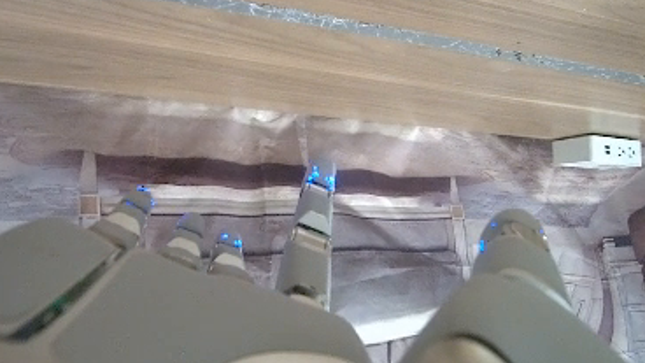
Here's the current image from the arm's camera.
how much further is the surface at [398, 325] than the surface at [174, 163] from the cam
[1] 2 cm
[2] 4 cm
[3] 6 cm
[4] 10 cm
[4] 10 cm

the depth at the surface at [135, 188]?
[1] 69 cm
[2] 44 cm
[2] 44 cm

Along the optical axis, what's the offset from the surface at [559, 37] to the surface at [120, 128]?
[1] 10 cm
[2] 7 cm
[1] 10 cm

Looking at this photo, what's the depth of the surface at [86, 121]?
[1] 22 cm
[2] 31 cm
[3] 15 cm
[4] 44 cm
[4] 44 cm

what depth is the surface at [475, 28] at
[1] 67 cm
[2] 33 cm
[2] 33 cm

